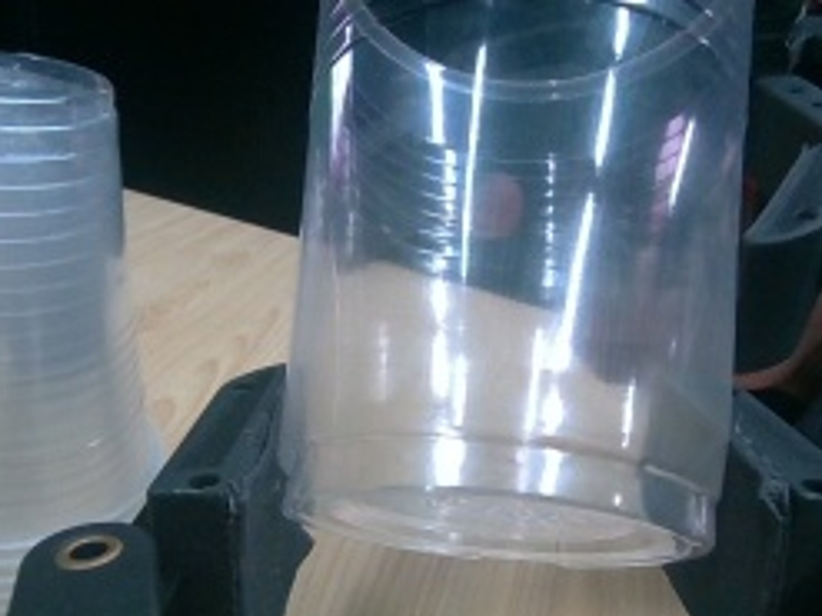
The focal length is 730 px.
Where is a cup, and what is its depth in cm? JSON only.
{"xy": [510, 374], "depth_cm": 7.5}
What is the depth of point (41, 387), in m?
0.154
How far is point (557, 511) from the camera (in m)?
0.075
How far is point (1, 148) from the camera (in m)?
0.132
